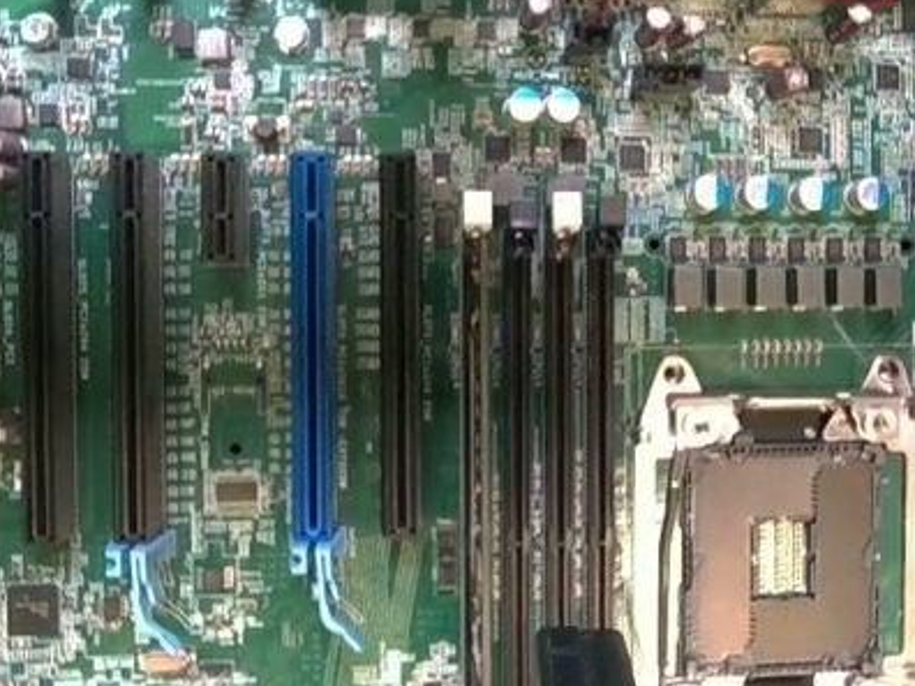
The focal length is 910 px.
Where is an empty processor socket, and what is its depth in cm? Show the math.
Location: (779, 548)
Endpoints: (779, 451), (779, 673)
Size in pixels = 673 − 451 = 222 px
True size ≈ 5.6 cm
Depth = focal length × true size / size in pixels = 910 × 5.6 / 222 = 23.0 cm
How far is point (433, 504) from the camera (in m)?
0.22
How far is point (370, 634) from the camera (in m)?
0.22
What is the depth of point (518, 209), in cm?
20.4
